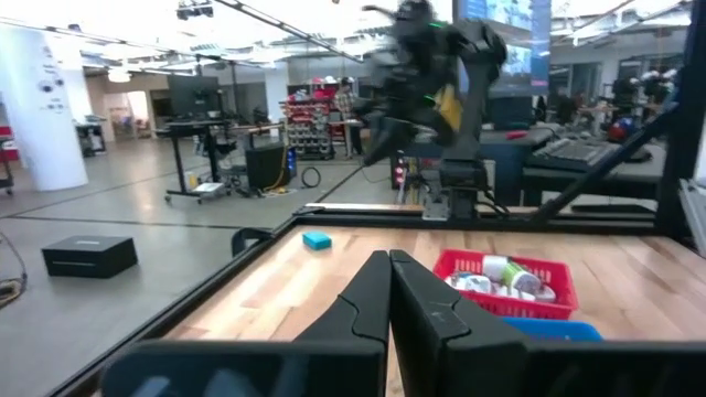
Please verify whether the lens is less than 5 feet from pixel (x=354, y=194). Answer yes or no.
No

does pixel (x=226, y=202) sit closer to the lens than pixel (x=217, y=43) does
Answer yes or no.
Yes

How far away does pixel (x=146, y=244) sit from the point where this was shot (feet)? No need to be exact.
The range from the camera to pixel (x=146, y=244) is 10 feet.

